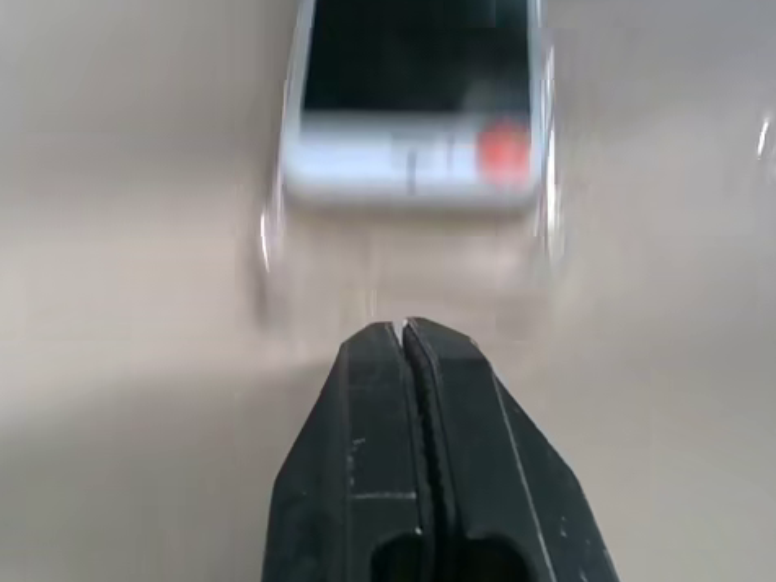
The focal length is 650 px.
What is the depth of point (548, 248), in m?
0.122
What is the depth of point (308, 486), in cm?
6.3
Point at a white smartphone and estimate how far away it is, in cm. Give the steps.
Location: (421, 82)
Edges: (290, 59), (551, 66)
Span in pixels = sqrt((551 - 290)^2 + (66 - 59)^2) = 261 px
Physical span: about 5.6 cm
Distance from the camera = focal length * physical span / span in pixels = 650 * 5.6 / 261 = 13.9 cm
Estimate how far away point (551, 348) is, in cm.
11.3
